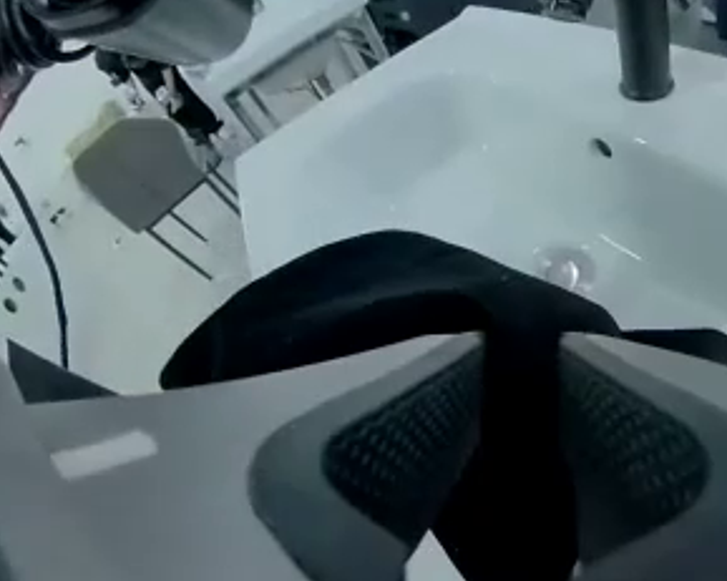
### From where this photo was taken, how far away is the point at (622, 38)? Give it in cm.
19.1 cm.

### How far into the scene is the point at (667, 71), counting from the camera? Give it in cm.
19.0 cm.

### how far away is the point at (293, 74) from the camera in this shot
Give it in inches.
42.4 in.

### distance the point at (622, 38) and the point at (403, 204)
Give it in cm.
32.8 cm.

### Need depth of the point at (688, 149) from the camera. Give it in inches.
7.3 in.

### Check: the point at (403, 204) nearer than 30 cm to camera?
No.

